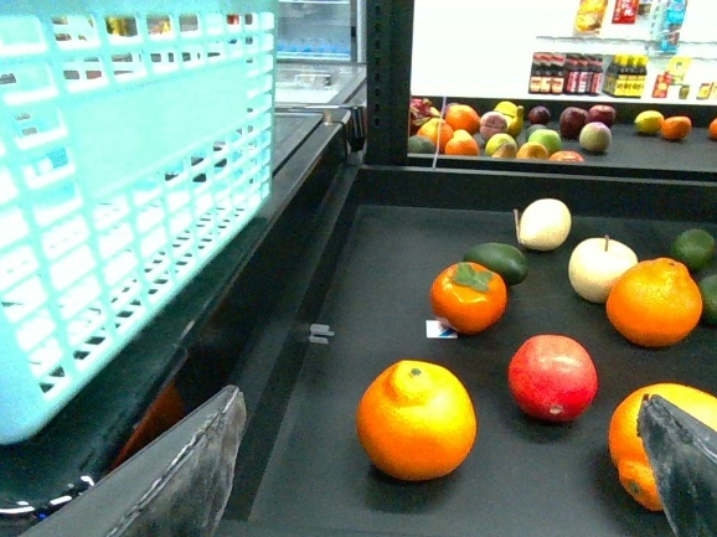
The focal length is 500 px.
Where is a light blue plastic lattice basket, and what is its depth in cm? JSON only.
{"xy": [125, 186], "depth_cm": 24.5}
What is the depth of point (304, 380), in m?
0.538
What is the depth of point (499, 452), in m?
0.456
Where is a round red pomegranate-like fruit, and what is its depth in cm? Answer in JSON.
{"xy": [555, 376], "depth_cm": 45.8}
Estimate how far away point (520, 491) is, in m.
0.420
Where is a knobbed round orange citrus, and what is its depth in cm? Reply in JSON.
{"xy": [416, 421], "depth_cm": 39.1}
